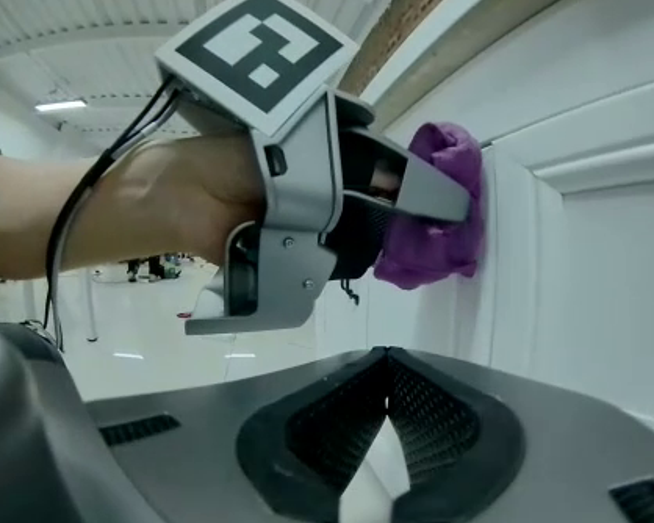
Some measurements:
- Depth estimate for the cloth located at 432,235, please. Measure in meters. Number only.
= 0.143
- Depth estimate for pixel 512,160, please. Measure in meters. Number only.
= 0.119
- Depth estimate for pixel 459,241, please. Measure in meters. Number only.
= 0.146
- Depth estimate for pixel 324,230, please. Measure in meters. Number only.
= 0.119
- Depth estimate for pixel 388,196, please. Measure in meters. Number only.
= 0.130
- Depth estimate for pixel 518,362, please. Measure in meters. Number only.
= 0.121
